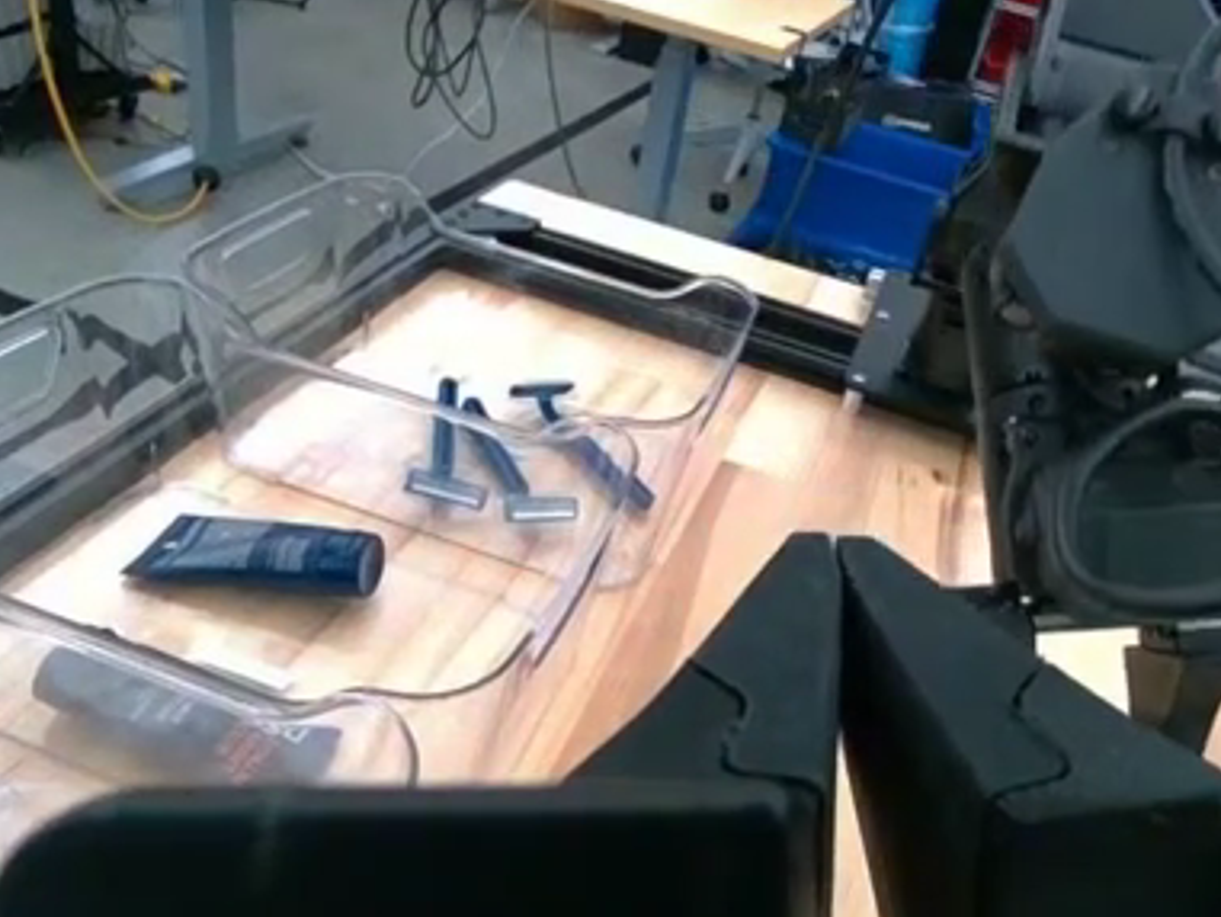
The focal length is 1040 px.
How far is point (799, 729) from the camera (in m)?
0.07
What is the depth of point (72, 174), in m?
2.52
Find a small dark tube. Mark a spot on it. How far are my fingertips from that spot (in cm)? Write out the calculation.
Where the fingertips would meet: pixel (838, 591), depth ≈ 11.0 cm
Small dark tube: pixel (216, 549), depth ≈ 45.0 cm
Forward = object depth − fingertip depth = 45.0 − 11.0 = 34.0 cm
Right of the fingertips ≈ -23.9 cm
Down from the fingertips ≈ 4.2 cm
Total distance = √(forward² + right² + down²) = √(34.0² + (-23.9)² + 4.2²) = 41.8 cm
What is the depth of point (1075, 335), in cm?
26.1
